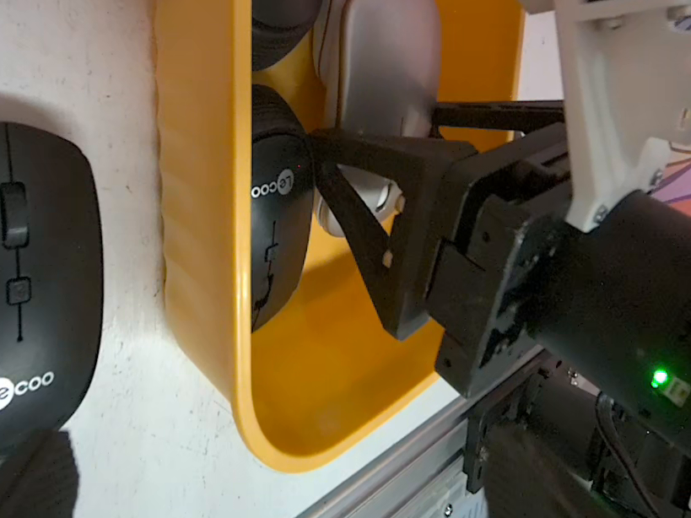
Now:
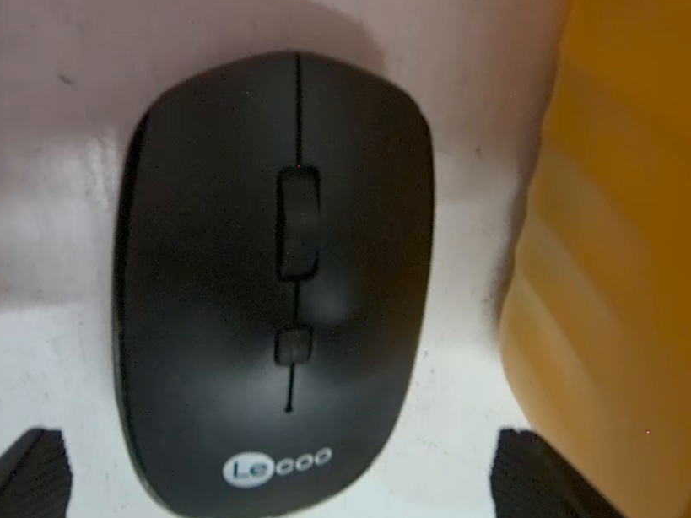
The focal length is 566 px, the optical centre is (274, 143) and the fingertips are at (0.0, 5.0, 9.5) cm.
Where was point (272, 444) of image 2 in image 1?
[11, 370]
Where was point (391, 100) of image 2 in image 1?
[66, 145]
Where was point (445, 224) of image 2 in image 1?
[113, 237]
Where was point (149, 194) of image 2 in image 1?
out of view
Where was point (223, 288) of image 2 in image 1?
out of view
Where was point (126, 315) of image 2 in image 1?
out of view
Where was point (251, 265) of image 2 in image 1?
out of view
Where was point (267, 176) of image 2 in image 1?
out of view
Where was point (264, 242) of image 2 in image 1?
out of view
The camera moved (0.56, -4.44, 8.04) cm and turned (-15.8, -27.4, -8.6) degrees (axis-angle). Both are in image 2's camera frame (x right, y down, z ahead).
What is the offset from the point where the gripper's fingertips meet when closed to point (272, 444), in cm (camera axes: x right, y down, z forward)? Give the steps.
Same point in image 1: (11, 370)
Lens distortion: small
With the camera's turn undone = (11, 370) rotated by (15.8, 27.4, 8.6) degrees = (290, 172)
Disparity in y = 172 − 444 = -272 px
Pixels from centre = 172 − 143 = 29 px
Depth = (focal length × move down − pixels from centre × move ahead) / disparity = (566 × (-4.44) − 29 × 8.04) / (-272) = (-2513.04 − 233.16) / (-272) = -2746.2 / (-272) = 10.1 cm
Right of the camera ≈ 0.0 cm
Down from the camera ≈ 5.0 cm
Offset = (right, down, depth) − fingertips = (0.0, 5.0, 10.1) − (0.0, 5.0, 9.5) = (0.0, 0.0, 0.6) cm
Is that point where the fingertips would close? maybe
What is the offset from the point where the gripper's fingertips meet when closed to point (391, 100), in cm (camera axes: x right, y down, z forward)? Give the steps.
Same point in image 1: (66, 145)
Lens distortion: small
With the camera's turn undone = (66, 145) rotated by (15.8, 27.4, 8.6) degrees = (358, -24)
Disparity in y = -24 − 100 = -124 px
Pixels from centre = -24 − 143 = -167 px
Depth = (focal length × move down − pixels from centre × move ahead) / disparity = (566 × (-4.44) − (-167) × 8.04) / (-124) = (-2513.04 − (-1342.68)) / (-124) = -1170.36 / (-124) = 9.4 cm
Right of the camera = (x − centre x) × depth / focal length = (391 − 274) × 9.4 / 566 = 1.9 cm
Down from the camera = (y − centre y) × depth / focal length = (100 − 143) × 9.4 / 566 = -0.7 cm
Offset = (right, down, depth) − fingertips = (1.9, -0.7, 9.4) − (0.0, 5.0, 9.5) = (1.9, -5.7, -0.1) cm
Is that point where the fingertips would close? no
